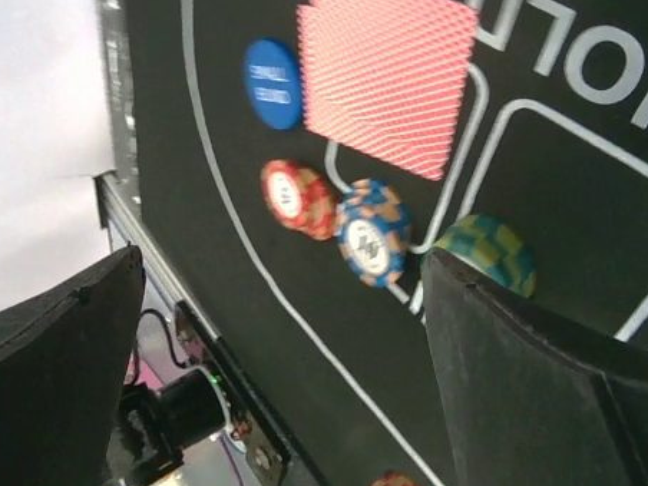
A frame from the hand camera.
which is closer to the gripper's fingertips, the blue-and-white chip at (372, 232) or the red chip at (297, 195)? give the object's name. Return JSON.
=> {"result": "blue-and-white chip"}
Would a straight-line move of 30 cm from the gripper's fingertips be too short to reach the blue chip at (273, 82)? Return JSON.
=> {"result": false}
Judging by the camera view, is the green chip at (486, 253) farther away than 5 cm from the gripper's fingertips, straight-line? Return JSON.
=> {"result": true}
